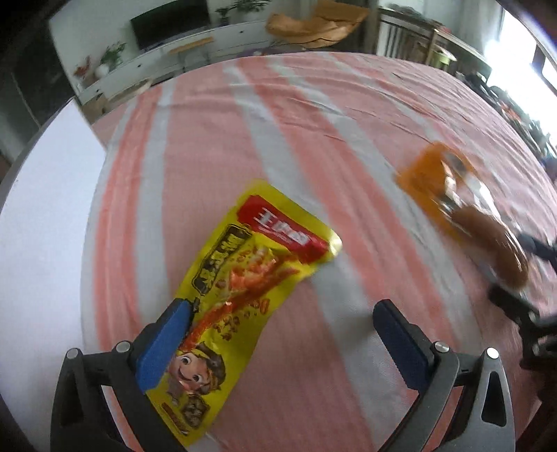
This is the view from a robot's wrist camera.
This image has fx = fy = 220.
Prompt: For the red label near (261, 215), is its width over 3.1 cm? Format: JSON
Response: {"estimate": false}

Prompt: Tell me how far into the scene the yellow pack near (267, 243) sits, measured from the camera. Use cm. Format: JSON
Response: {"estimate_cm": 10.8}

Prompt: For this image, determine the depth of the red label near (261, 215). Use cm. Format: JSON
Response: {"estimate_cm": 11.4}

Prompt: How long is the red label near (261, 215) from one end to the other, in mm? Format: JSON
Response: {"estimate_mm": 51}

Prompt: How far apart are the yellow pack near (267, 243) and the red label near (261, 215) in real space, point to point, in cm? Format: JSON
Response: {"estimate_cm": 1.6}

